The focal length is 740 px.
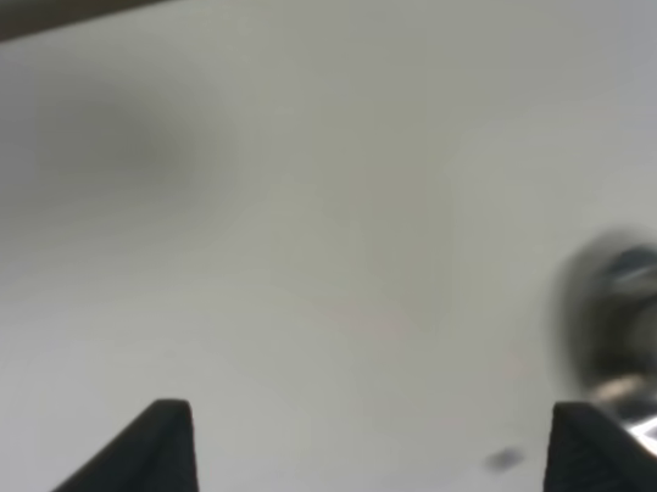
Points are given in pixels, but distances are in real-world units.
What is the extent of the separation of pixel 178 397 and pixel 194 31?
124mm

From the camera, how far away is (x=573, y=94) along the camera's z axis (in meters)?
0.327

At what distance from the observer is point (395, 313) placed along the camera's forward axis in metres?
0.270

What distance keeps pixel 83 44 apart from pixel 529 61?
0.184 m

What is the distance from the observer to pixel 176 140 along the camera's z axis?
0.249m

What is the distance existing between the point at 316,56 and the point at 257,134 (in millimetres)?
41

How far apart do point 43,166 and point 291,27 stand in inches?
4.04

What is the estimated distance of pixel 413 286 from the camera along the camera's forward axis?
27.5 centimetres

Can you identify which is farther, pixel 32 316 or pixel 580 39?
pixel 580 39

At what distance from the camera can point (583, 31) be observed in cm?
33.7

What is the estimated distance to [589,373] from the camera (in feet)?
0.981

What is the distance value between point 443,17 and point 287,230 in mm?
118

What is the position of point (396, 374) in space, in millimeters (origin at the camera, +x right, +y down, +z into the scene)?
(25, 46, 266)

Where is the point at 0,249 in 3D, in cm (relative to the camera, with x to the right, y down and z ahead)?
(-9.6, 0.1, 22.2)

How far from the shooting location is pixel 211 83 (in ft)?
0.845

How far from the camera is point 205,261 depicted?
9.69 inches

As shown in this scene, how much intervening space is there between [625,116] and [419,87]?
11.0 cm

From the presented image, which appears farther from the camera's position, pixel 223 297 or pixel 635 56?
pixel 635 56

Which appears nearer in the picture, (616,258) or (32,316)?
(32,316)

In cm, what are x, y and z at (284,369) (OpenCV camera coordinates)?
(-1.5, 4.2, 24.9)

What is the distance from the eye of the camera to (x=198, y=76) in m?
0.256
